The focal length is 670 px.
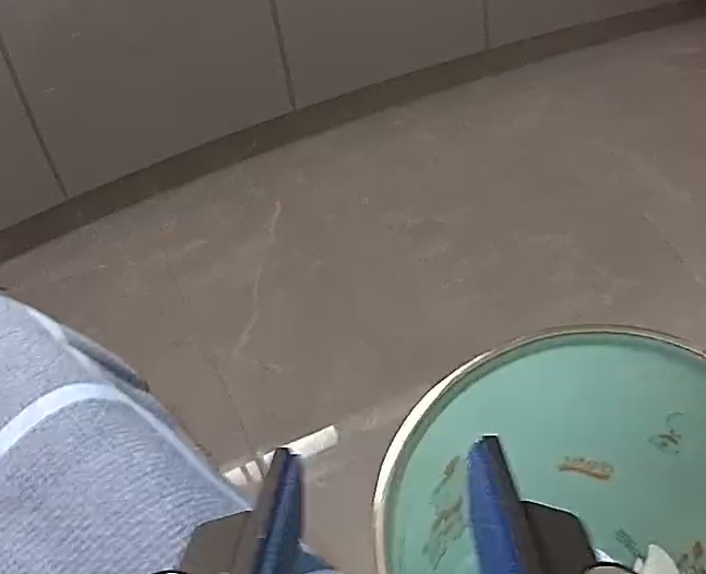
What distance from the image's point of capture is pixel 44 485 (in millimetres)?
201

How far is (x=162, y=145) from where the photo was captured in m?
1.097

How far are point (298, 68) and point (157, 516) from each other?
1.027 metres

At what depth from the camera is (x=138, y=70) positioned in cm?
99.2

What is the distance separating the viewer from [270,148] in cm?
122.2

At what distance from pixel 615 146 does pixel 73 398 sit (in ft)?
3.596

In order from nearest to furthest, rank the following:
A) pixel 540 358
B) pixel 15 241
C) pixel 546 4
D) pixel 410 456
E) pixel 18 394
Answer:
pixel 18 394
pixel 410 456
pixel 540 358
pixel 15 241
pixel 546 4

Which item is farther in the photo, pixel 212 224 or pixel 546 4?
pixel 546 4

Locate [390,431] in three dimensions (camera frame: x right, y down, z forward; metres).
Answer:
(0.043, 0.171, 0.786)

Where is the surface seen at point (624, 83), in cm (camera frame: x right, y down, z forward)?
(55.6, -42.2, 126.5)

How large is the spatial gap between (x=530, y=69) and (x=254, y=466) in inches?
39.54

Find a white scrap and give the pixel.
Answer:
(660, 561)

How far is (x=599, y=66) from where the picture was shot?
1327 mm

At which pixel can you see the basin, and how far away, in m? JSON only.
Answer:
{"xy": [606, 408], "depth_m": 0.372}

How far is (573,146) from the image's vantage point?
113.1 centimetres

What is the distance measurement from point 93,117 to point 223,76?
0.224 meters

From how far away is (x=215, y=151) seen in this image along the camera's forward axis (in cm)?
116.5

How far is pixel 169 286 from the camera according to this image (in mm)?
1011

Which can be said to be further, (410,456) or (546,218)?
(546,218)
